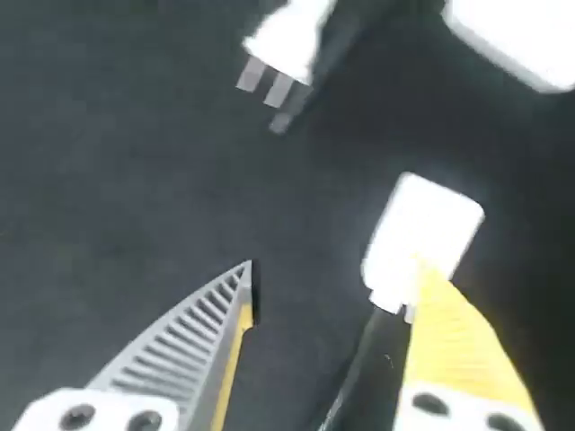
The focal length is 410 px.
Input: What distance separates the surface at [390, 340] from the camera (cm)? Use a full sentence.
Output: Relative to the camera, the surface at [390, 340] sits at a depth of 18.8 cm.
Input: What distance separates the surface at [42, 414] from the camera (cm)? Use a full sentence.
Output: Relative to the camera, the surface at [42, 414] sits at a depth of 6.9 cm.
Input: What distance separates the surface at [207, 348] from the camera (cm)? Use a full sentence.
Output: Relative to the camera, the surface at [207, 348] sits at a depth of 9.2 cm.
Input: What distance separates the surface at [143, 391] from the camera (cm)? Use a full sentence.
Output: Relative to the camera, the surface at [143, 391] sits at a depth of 7.9 cm.
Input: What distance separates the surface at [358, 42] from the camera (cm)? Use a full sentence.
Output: Relative to the camera, the surface at [358, 42] sits at a depth of 16.0 cm.
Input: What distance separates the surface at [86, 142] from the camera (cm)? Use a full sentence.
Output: Relative to the camera, the surface at [86, 142] sits at a depth of 17.6 cm.
